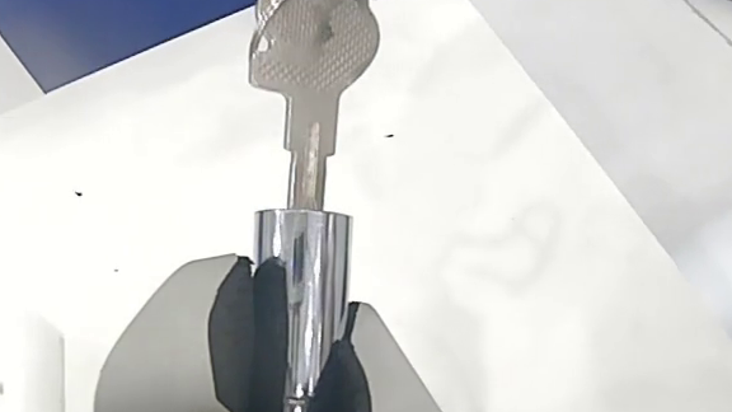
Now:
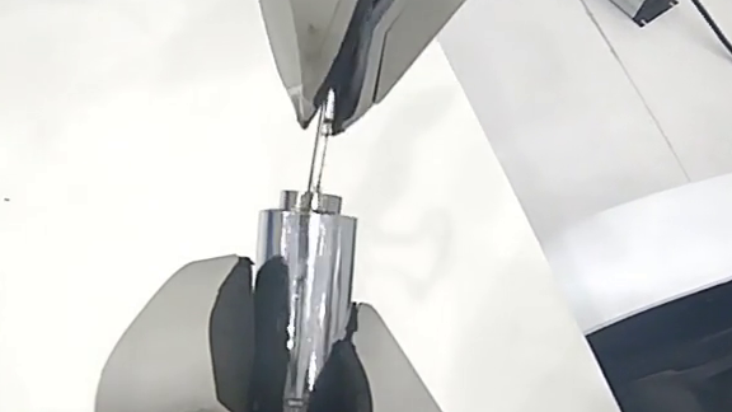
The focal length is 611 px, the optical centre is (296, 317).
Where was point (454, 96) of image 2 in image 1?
[541, 108]
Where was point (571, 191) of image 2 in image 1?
[707, 196]
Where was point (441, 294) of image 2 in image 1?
[547, 303]
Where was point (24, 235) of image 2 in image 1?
[133, 301]
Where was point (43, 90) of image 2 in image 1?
[142, 171]
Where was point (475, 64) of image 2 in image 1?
[574, 84]
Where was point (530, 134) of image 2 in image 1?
[650, 144]
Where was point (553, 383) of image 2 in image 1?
[691, 384]
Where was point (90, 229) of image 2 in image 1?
hidden
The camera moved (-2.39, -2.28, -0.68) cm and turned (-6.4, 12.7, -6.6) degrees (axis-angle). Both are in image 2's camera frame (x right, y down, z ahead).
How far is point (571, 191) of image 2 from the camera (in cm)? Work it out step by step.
Same point in image 1: (707, 196)
Lens distortion: too large to triangulate
Estimated depth: about 113.9 cm
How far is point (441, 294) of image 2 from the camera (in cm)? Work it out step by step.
Same point in image 1: (547, 303)
Lens distortion: small
Corrected for the turn = (547, 303) rotated by (6.4, -12.7, 6.6) degrees = (405, 257)
Shift in y = 257 - 294 = -37 px
Pixels from centre = 257 - 317 = -60 px
Depth = (focal length * move down - pixels from centre * move ahead) / shift = (611 * (-2.28) - (-60) * (-0.68)) / (-37) = (-1393.08 - 40.8) / (-37) = -1433.88 / (-37) = 38.8 cm
